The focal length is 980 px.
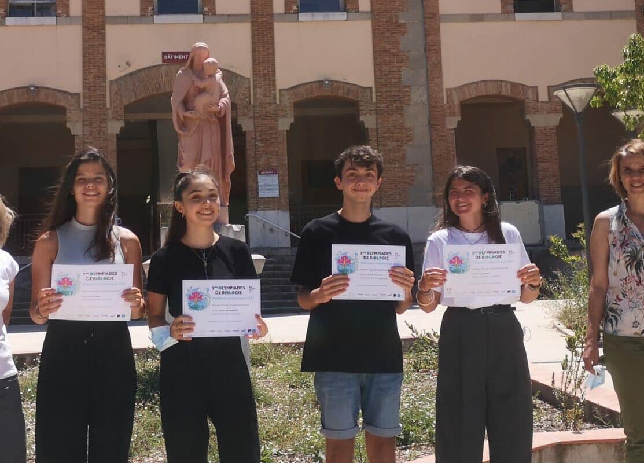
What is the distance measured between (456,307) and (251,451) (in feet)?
3.67

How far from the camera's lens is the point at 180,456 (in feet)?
13.7

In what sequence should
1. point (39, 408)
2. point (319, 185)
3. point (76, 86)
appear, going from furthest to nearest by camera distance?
point (319, 185)
point (76, 86)
point (39, 408)

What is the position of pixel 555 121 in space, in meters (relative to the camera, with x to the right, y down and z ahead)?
(5.09, -2.42, 21.67)

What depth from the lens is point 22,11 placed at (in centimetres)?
2039

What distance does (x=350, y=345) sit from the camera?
4.28 meters

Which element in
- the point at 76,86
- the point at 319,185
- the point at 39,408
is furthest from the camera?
the point at 319,185

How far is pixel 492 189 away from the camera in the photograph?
190 inches

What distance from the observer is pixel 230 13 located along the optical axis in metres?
20.8

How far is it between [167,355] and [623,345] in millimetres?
2117

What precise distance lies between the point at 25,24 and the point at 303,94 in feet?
19.8

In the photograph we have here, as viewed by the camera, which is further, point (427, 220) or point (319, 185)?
point (319, 185)

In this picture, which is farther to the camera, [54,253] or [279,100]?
[279,100]

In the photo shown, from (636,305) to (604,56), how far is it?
1857 centimetres

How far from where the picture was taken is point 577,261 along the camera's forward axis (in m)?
13.0

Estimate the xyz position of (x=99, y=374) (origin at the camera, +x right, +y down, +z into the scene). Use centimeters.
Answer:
(-94, 60, 417)

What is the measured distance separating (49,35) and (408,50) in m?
7.70

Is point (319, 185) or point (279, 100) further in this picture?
point (319, 185)

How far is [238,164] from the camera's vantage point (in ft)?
77.7

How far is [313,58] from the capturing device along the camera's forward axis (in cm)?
2096

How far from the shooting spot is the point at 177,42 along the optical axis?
20.5 m

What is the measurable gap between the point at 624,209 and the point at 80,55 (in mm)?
17209

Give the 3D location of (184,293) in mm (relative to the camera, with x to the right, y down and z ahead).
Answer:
(-582, 259, 4163)
